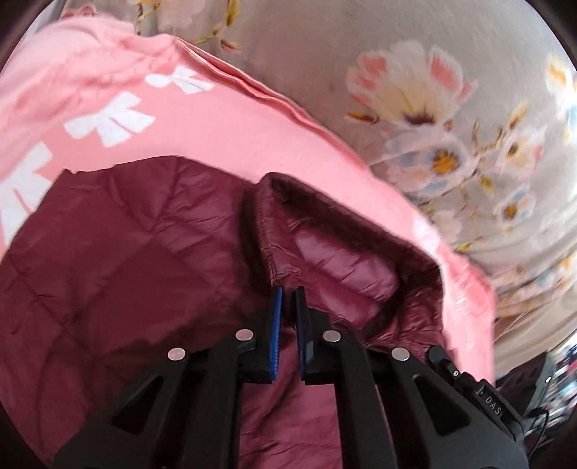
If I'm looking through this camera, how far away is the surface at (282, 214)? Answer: ~7.7 inches
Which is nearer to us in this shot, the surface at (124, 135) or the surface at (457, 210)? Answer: the surface at (124, 135)
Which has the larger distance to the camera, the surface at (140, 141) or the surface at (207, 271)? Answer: the surface at (140, 141)
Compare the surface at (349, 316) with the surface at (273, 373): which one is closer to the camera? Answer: the surface at (273, 373)
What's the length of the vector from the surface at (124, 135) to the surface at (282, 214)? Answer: ~7.9 inches
